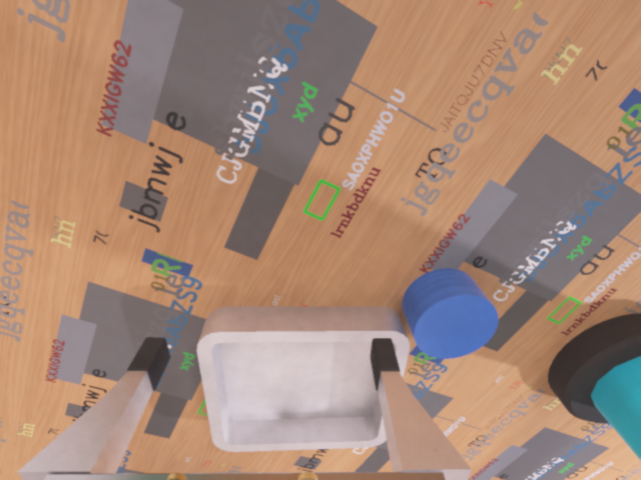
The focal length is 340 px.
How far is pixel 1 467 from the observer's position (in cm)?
26.5

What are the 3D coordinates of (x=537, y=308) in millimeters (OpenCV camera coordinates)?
(139, 44, 219)

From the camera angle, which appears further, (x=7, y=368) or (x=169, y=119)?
(x=7, y=368)

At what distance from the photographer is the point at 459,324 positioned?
0.613 feet

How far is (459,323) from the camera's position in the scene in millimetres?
187

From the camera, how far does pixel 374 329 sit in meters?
0.192

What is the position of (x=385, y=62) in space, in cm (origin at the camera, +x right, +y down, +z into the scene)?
(2.8, -7.6, 14.6)

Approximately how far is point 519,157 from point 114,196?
200 mm

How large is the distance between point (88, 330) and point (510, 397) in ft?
0.974

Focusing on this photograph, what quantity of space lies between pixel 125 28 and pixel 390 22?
0.345ft

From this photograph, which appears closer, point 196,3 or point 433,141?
point 196,3

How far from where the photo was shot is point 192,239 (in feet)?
0.593

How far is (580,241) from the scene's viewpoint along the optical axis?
0.196 metres

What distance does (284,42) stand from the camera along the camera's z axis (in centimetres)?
14.0

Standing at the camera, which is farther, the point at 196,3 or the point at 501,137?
the point at 501,137

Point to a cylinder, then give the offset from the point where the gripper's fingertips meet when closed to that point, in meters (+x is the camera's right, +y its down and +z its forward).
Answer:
(449,313), offset (0.090, -0.007, 0.036)

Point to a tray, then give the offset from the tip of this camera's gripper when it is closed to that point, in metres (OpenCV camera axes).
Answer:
(295, 376), offset (0.005, 0.046, 0.085)

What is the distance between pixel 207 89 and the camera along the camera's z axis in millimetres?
147

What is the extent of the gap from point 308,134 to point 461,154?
0.075 metres
